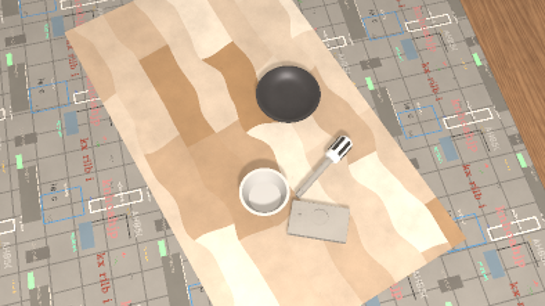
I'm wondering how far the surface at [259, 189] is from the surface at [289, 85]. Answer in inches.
6.8 in
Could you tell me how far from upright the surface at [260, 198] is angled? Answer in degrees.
90 degrees
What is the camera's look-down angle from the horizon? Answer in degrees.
66 degrees
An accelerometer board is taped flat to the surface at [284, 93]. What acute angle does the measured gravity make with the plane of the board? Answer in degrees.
90 degrees
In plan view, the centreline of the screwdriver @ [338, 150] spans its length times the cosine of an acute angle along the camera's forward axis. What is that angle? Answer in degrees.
42 degrees
